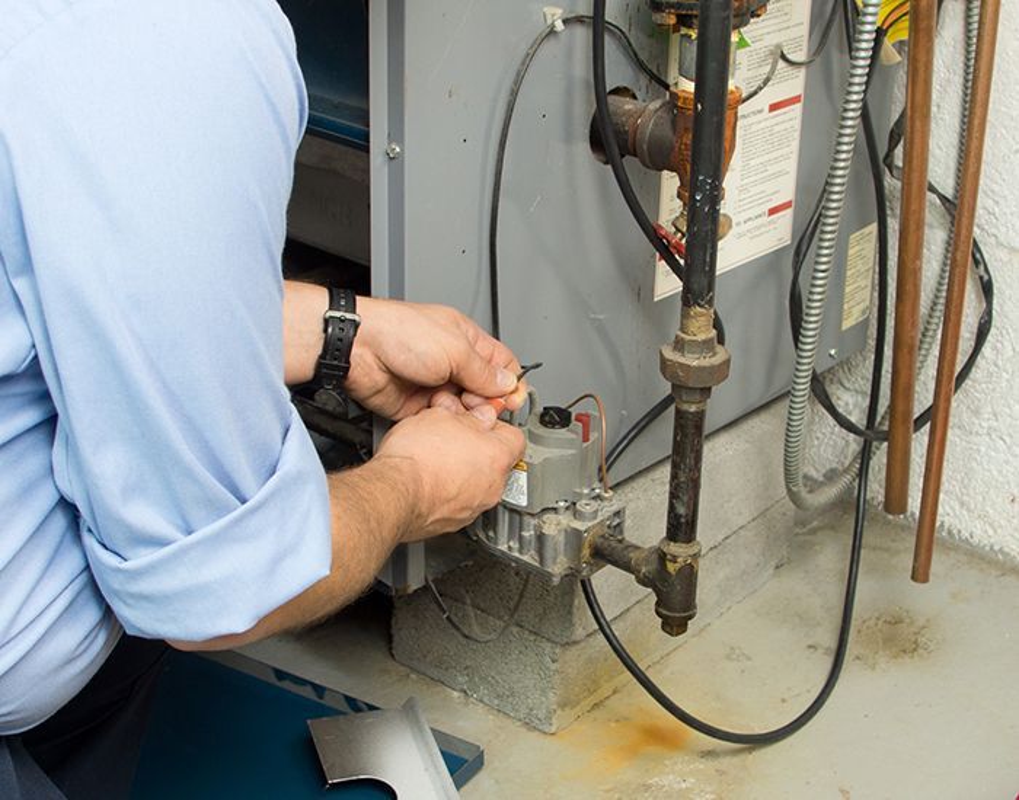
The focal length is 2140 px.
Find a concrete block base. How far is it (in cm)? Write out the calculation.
Location: (559, 616)
Opposite edges: (437, 680), (780, 496)
Apparent size = sqrt((780 - 437)^2 + (680 - 496)^2) = 389 px
True size: about 38.7 cm
Distance from the camera = focal length * true size / apparent size = 2140 * 38.7 / 389 = 212.9 cm
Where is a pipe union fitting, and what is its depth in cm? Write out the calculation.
Location: (695, 362)
Opposite edges: (658, 360), (730, 364)
Apparent size = sqrt((730 - 658)^2 + (364 - 360)^2) = 72 px
True size: about 5.8 cm
Distance from the camera = focal length * true size / apparent size = 2140 * 5.8 / 72 = 172.4 cm
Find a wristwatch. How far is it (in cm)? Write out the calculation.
Location: (336, 339)
Opposite edges: (329, 390), (345, 290)
Apparent size = sqrt((345 - 329)^2 + (390 - 290)^2) = 101 px
True size: about 8.3 cm
Distance from the camera = focal length * true size / apparent size = 2140 * 8.3 / 101 = 175.9 cm
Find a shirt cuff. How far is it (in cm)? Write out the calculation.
Location: (227, 557)
Opposite edges: (120, 618), (326, 499)
Apparent size = sqrt((326 - 120)^2 + (618 - 499)^2) = 238 px
True size: about 15.7 cm
Distance from the camera = focal length * true size / apparent size = 2140 * 15.7 / 238 = 141.2 cm
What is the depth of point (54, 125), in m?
1.263
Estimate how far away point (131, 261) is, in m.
1.288
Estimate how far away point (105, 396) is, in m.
1.324
